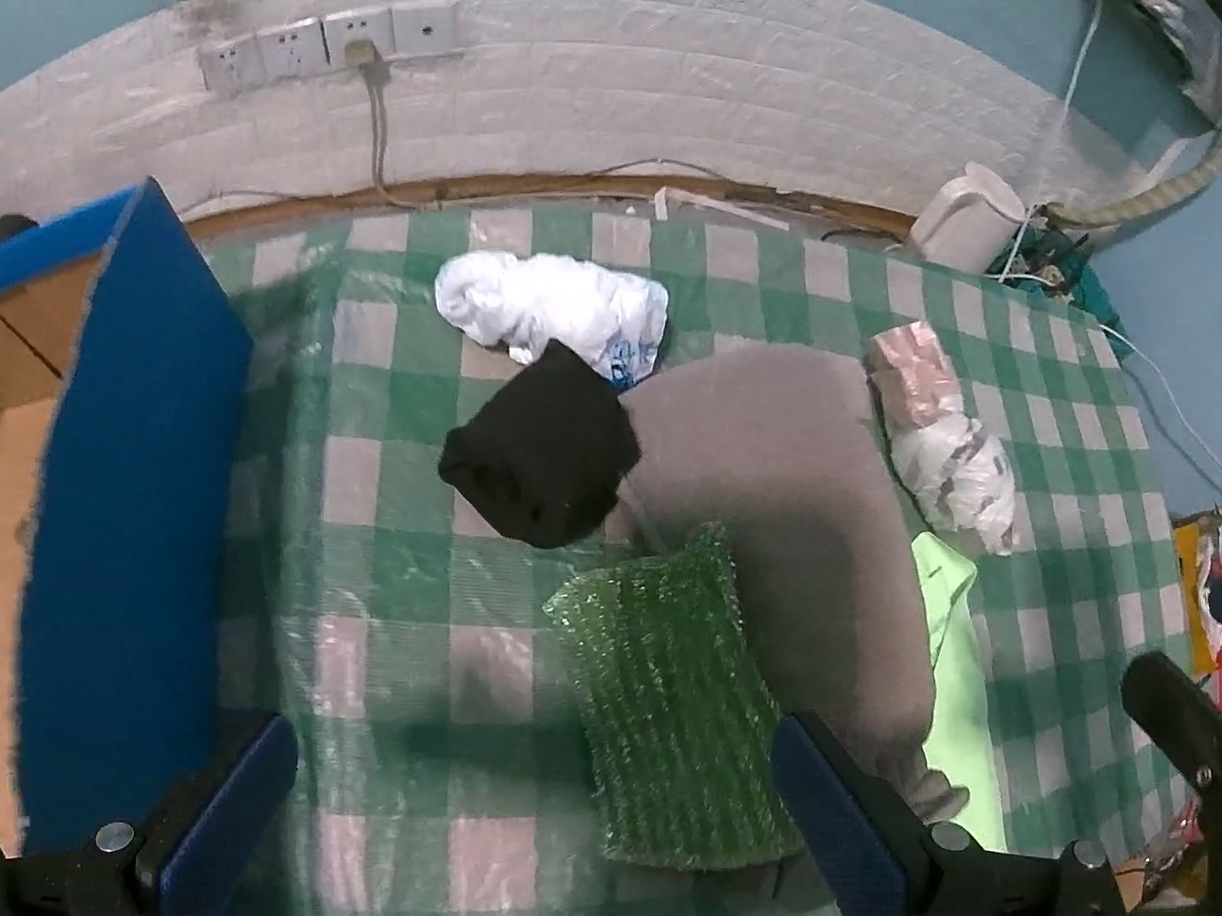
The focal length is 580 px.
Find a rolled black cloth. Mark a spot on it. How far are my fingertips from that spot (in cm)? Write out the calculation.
Where the fingertips would meet: at (529, 696), depth ≈ 13.1 cm
Rolled black cloth: at (544, 449), depth ≈ 18.7 cm
Ahead = object depth − fingertip depth = 18.7 − 13.1 = 5.6 cm
Right of the fingertips ≈ 0.5 cm
Down from the fingertips ≈ -6.6 cm
Distance = √(ahead² + right² + down²) = √(5.6² + 0.5² + (-6.6)²) = 8.7 cm
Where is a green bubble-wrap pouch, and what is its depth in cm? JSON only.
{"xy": [671, 713], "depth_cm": 17.6}
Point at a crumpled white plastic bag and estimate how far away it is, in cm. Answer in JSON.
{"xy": [544, 303], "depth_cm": 20.8}
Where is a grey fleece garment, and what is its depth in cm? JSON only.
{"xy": [779, 515], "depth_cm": 18.1}
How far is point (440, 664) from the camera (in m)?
0.203
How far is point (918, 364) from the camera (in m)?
0.222
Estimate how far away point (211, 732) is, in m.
0.195
